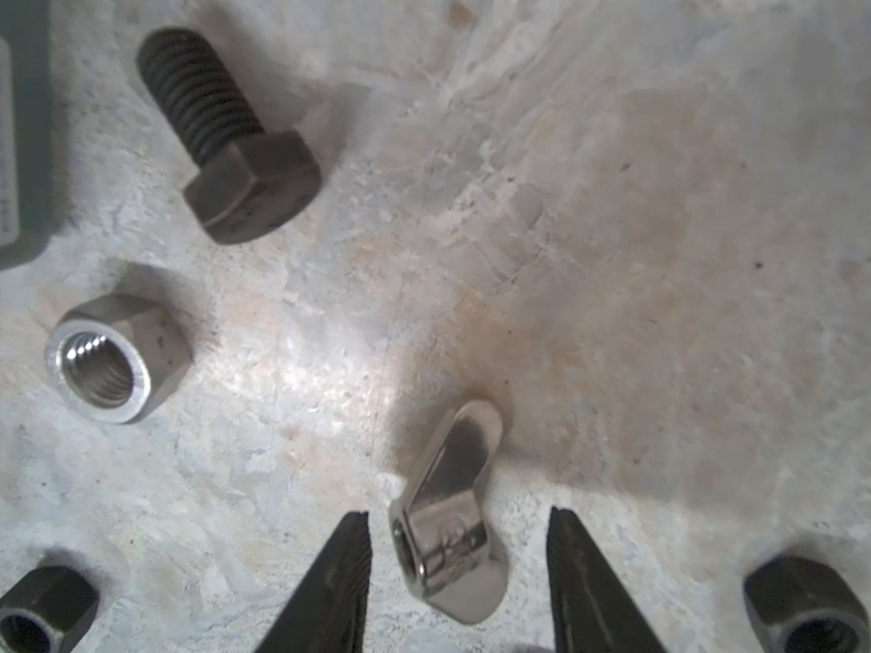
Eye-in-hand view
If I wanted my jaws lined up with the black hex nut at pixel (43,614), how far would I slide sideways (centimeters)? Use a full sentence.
The left/right gap between the gripper fingers and the black hex nut at pixel (43,614) measures 10.9 cm left.
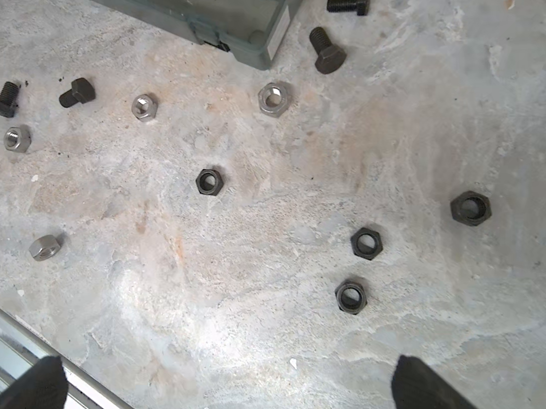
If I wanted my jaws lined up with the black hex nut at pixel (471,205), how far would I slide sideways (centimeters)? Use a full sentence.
The left/right gap between the gripper fingers and the black hex nut at pixel (471,205) measures 17.9 cm right.
